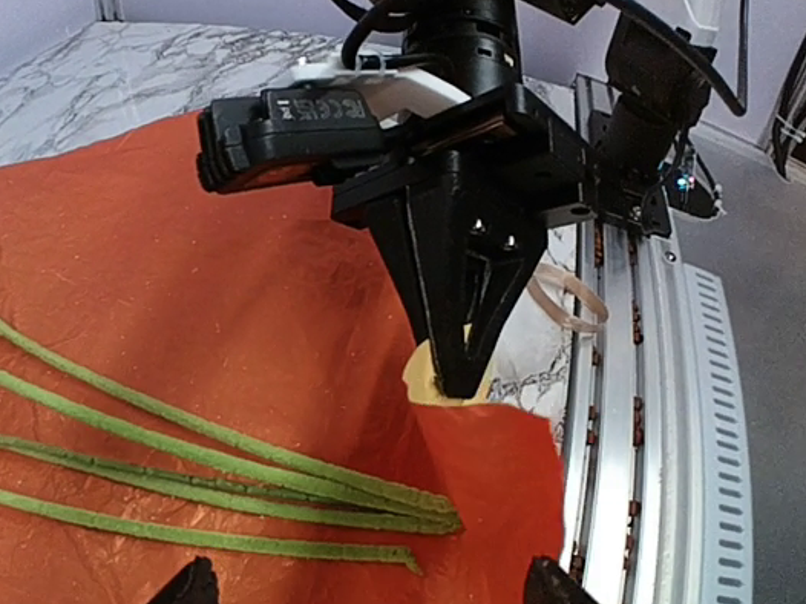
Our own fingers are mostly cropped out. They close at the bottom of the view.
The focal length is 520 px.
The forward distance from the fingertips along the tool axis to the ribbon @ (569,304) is 22.7 cm.
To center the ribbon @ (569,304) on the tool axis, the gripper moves 12.9 cm right and 3.5 cm down.
